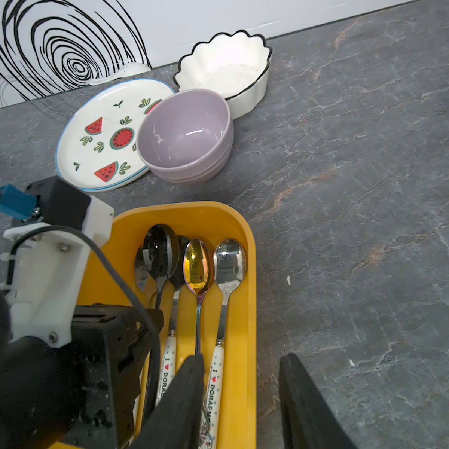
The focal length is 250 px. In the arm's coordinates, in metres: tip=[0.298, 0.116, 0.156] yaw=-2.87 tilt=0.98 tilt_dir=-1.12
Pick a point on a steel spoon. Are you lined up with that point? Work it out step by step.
Steel spoon: at (199, 268)
Where the gripper would land if lowered straight down: (282, 369)
Offset right in the picture: about -0.075 m
Offset up in the picture: about 0.083 m
Picture right, in the arm's axes = (cos(yaw), sin(yaw)) = (cos(-2.87), sin(-2.87)) = (-0.963, -0.268)
Picture up, in the arm's axes = (-sin(yaw), cos(yaw)) = (0.268, -0.963)
Move = offset right * picture right + offset up * picture up = -0.075 * (-0.963, -0.268) + 0.083 * (0.268, -0.963) = (0.094, -0.060) m
Target = tip + move = (0.298, 0.116) + (0.094, -0.060) = (0.392, 0.056) m
Distance to move = sqrt(0.094^2 + (-0.060)^2) = 0.112 m
Lined up (within 0.02 m)? 0.112 >= 0.02, so no
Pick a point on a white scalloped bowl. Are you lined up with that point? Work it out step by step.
White scalloped bowl: at (226, 66)
Where the gripper would land if lowered straight down: (282, 369)
Offset right in the picture: about -0.059 m
Offset up in the picture: about 0.393 m
Picture right, in the arm's axes = (cos(yaw), sin(yaw)) = (cos(-2.87), sin(-2.87)) = (-0.963, -0.268)
Picture up, in the arm's axes = (-sin(yaw), cos(yaw)) = (0.268, -0.963)
Move = offset right * picture right + offset up * picture up = -0.059 * (-0.963, -0.268) + 0.393 * (0.268, -0.963) = (0.162, -0.363) m
Target = tip + move = (0.298, 0.116) + (0.162, -0.363) = (0.460, -0.247) m
Distance to move = sqrt(0.162^2 + (-0.363)^2) = 0.398 m
Lined up (within 0.02 m)? 0.398 >= 0.02, so no
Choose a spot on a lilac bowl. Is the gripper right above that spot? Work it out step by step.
Lilac bowl: at (186, 128)
Where the gripper would land if lowered straight down: (282, 369)
Offset right in the picture: about -0.102 m
Offset up in the picture: about 0.256 m
Picture right, in the arm's axes = (cos(yaw), sin(yaw)) = (cos(-2.87), sin(-2.87)) = (-0.963, -0.268)
Picture up, in the arm's axes = (-sin(yaw), cos(yaw)) = (0.268, -0.963)
Move = offset right * picture right + offset up * picture up = -0.102 * (-0.963, -0.268) + 0.256 * (0.268, -0.963) = (0.167, -0.219) m
Target = tip + move = (0.298, 0.116) + (0.167, -0.219) = (0.465, -0.103) m
Distance to move = sqrt(0.167^2 + (-0.219)^2) = 0.275 m
Lined up (within 0.02 m)? 0.275 >= 0.02, so no
